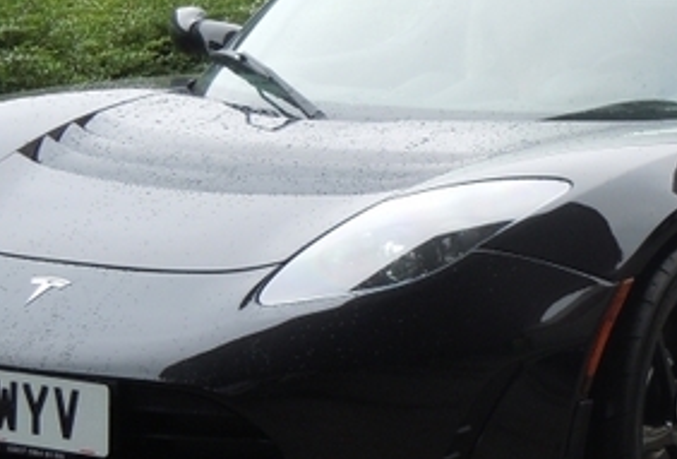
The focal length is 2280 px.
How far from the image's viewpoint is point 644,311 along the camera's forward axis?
4103 millimetres

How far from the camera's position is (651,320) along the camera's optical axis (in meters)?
4.11

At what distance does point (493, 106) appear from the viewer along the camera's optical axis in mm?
4787

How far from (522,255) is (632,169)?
38 centimetres

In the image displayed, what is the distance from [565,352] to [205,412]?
630 mm

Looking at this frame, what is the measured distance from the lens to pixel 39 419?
3.94 m

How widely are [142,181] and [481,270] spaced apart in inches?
31.4

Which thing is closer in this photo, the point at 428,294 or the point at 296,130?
the point at 428,294

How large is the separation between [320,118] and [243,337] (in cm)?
103

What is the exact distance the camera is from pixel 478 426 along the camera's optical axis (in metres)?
3.89

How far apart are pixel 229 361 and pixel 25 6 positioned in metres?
3.45

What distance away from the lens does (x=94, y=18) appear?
7277mm

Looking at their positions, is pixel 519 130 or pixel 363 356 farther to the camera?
pixel 519 130

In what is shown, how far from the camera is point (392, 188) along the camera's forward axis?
4159 millimetres

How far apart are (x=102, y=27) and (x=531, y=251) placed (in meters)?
3.52

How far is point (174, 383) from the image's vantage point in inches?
151

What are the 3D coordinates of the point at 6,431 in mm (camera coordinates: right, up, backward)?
(-570, -347, -3969)

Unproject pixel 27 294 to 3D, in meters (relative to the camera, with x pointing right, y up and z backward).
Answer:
(-0.55, -0.11, -4.06)

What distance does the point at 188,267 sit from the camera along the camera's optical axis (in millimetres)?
4020

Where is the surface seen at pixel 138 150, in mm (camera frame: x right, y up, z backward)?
(-401, 159, -4599)
